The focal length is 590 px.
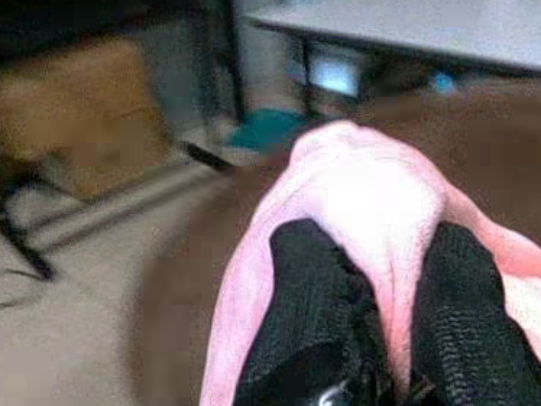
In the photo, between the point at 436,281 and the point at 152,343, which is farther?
the point at 152,343

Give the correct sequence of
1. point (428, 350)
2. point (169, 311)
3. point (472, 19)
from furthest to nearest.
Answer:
point (472, 19) > point (169, 311) > point (428, 350)

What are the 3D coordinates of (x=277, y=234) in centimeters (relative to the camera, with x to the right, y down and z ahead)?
(0.1, 0.4, 8.4)

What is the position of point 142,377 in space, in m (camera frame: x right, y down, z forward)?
(-0.123, 0.170, 0.595)

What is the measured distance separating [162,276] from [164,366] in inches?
3.34

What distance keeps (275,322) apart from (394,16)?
0.890m

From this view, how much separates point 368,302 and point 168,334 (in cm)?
53.1

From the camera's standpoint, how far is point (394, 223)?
7.9 cm

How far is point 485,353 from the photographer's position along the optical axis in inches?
2.39

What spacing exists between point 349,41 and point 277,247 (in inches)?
31.40

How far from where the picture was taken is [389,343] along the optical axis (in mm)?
69

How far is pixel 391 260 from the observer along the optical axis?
0.244ft

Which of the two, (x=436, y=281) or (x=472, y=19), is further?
(x=472, y=19)

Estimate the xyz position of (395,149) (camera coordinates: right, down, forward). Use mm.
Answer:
(23, -10, 104)

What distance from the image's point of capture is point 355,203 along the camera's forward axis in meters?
0.082

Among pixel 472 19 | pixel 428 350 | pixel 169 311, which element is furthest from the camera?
pixel 472 19

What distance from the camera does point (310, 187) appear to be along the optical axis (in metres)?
0.089

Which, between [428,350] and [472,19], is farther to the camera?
[472,19]

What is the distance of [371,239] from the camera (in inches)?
3.02

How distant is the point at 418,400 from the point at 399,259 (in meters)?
0.018

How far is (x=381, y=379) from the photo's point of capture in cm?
6.2

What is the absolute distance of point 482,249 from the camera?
7.7cm

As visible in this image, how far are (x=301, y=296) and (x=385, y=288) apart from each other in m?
0.011
